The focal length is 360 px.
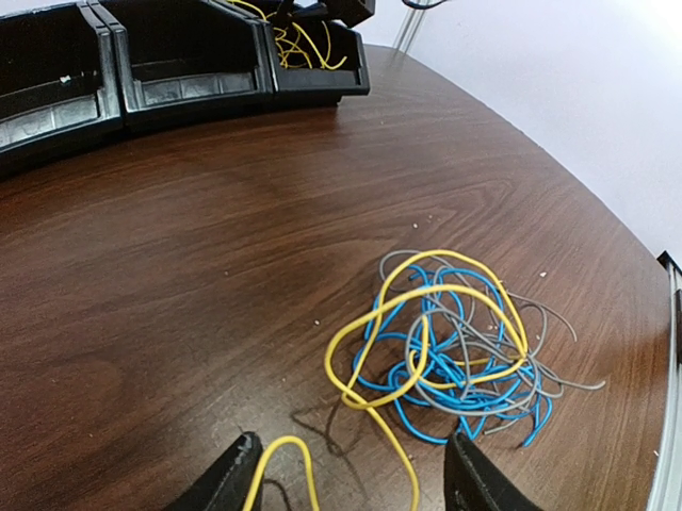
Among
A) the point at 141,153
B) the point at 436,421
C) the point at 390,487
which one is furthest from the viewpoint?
the point at 141,153

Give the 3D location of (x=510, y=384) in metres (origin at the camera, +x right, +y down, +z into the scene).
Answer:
(0.094, 0.069, 0.187)

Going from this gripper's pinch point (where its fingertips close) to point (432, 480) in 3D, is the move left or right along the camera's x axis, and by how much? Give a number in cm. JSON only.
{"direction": "right", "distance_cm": 3.6}

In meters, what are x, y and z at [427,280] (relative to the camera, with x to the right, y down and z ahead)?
(0.048, 0.009, 0.218)

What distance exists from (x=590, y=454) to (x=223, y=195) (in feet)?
0.94

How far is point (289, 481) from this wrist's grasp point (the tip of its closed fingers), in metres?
0.05

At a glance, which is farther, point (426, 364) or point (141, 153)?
point (141, 153)

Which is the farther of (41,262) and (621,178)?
(621,178)

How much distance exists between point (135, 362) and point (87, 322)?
1.25 inches

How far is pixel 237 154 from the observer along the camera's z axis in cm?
24.4

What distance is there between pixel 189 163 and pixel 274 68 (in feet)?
0.35

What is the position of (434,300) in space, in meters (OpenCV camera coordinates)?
(0.046, 0.019, 0.192)

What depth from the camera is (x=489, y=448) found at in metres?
0.16

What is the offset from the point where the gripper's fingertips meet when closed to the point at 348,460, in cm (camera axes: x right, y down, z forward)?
(-0.2, 2.8, 4.2)

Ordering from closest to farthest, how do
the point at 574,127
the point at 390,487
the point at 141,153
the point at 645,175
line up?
the point at 390,487 → the point at 141,153 → the point at 645,175 → the point at 574,127

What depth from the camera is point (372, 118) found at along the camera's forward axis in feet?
1.19

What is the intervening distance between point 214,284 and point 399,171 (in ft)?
0.64

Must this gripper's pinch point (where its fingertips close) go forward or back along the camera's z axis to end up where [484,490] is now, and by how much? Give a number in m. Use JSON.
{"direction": "back", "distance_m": 0.031}

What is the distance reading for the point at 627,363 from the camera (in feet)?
0.80

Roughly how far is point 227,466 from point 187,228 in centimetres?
14.7

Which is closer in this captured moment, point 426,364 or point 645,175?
point 426,364

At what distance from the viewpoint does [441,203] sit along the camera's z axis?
0.29 meters

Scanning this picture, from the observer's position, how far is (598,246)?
37.0cm

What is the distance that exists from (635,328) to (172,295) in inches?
15.87

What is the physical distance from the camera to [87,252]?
0.499 ft

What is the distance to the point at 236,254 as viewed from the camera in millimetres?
186

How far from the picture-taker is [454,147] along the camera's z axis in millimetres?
389
